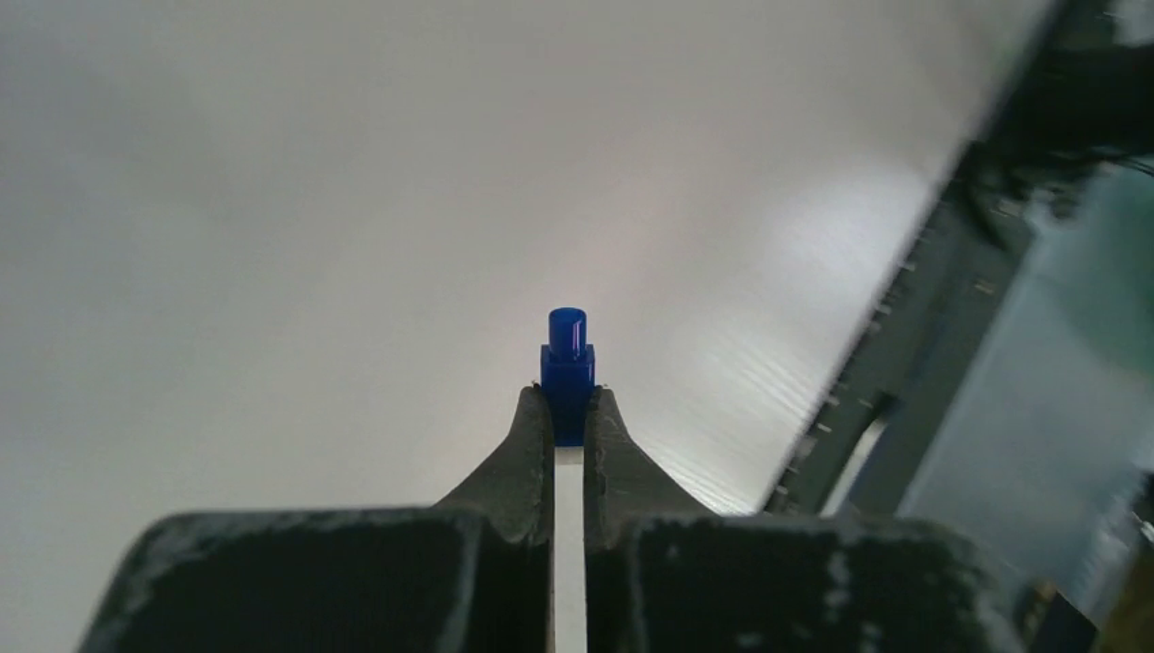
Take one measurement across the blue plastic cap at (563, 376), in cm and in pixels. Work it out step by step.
Real size ≈ 1.2 cm
Edges: (540, 376), (594, 376)
Size in the image = 594 − 540 = 54 px
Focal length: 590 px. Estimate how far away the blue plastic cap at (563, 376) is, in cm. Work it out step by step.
Distance = focal length × real size ÷ size in the image = 590 × 1.2 ÷ 54 = 13.1 cm
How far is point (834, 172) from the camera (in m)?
0.323
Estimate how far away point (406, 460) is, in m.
0.235
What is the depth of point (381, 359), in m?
0.223
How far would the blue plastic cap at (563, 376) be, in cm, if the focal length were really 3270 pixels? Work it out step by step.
Distance = focal length × real size ÷ size in the image = 3270 × 1.2 ÷ 54 = 72.7 cm
